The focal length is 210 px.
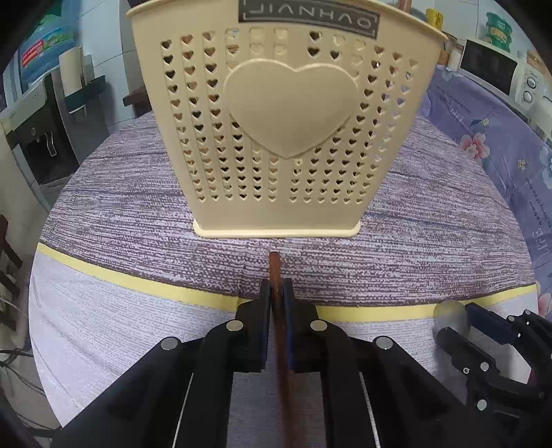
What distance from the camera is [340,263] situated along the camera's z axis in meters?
0.14

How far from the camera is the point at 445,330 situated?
0.339 feet

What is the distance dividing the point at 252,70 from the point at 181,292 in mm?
131

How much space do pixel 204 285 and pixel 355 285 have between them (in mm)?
102

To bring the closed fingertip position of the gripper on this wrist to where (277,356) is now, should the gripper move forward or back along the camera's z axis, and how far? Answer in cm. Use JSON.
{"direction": "back", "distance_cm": 2.7}

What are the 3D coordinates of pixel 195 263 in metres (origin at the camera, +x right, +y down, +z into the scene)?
(-0.057, 0.022, 0.139)

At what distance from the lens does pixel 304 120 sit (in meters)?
0.08

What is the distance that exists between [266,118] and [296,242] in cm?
9.4

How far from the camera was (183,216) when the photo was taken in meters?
0.16

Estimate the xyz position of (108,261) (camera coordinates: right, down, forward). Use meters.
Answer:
(-0.139, 0.025, 0.133)

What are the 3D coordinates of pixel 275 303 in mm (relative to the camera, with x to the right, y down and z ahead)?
(0, 42, 119)

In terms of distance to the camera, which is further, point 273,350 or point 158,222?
point 158,222

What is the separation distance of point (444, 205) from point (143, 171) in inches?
14.05

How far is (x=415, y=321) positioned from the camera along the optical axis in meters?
0.12

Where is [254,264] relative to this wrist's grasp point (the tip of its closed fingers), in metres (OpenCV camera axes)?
(-0.015, -0.012, 0.011)

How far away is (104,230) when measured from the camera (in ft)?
0.49

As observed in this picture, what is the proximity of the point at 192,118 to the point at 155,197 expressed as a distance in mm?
126

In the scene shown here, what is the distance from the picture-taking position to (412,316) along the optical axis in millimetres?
120

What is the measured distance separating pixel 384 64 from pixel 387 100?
0.02 m

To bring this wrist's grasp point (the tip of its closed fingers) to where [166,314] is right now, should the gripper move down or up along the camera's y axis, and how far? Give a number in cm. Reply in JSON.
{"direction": "down", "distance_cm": 1.9}

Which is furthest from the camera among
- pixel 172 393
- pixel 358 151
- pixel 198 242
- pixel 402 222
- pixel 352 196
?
pixel 402 222

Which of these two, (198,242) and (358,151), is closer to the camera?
(358,151)

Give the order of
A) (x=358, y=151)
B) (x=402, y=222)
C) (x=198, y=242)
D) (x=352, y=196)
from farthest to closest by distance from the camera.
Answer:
(x=402, y=222)
(x=198, y=242)
(x=352, y=196)
(x=358, y=151)

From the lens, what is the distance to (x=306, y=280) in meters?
0.14

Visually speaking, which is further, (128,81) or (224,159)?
(128,81)

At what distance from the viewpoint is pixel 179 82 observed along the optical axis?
6.4 cm

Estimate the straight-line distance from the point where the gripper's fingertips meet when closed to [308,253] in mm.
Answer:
35
